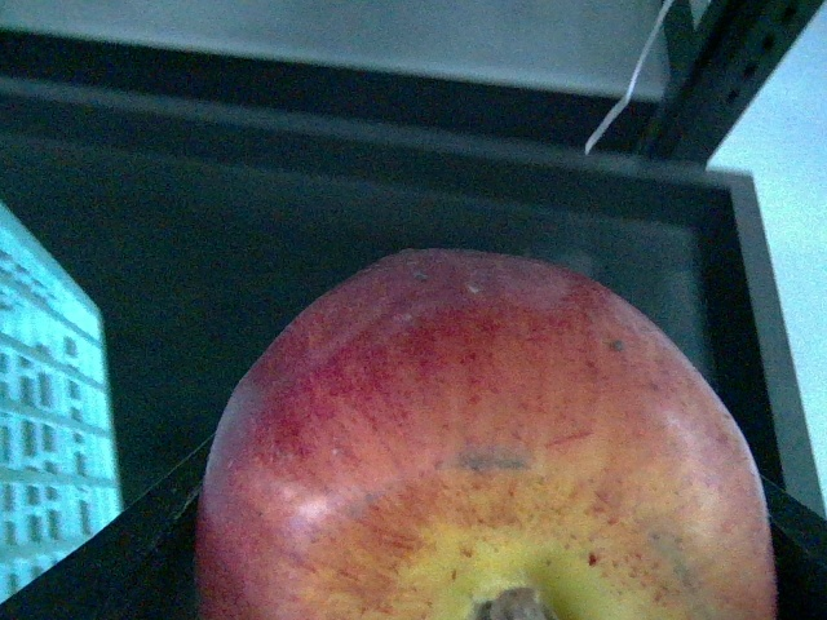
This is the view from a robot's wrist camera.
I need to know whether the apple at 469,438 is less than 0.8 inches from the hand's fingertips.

no

